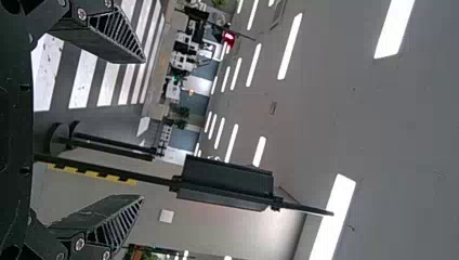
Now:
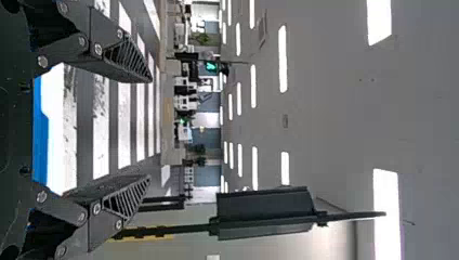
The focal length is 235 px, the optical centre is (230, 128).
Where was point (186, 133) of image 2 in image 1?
[175, 92]
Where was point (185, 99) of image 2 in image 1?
[183, 57]
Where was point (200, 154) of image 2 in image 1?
[183, 117]
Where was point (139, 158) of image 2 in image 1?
[120, 102]
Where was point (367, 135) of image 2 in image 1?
[342, 142]
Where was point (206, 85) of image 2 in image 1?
[207, 50]
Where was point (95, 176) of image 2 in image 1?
[71, 105]
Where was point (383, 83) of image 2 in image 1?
[373, 98]
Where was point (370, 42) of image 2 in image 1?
[375, 56]
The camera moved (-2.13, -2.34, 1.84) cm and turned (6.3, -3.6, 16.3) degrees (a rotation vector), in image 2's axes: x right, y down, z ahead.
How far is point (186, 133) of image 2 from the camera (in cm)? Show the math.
Match in image 1: (175, 92)
Lens distortion: small
Corrected for the turn = (175, 92) rotated by (-6.3, 3.6, -16.3) degrees = (186, 132)
Parallax in y = 132 - 133 = -1 px, too small to triangulate
Depth by eye ≈ 821.8 cm
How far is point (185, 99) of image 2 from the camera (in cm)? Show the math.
Match in image 1: (183, 57)
Lens distortion: small
Corrected for the turn = (183, 57) rotated by (-6.3, 3.6, -16.3) degrees = (185, 98)
Parallax in y = 98 - 99 = -1 px, too small to triangulate
Depth by eye ≈ 850.9 cm
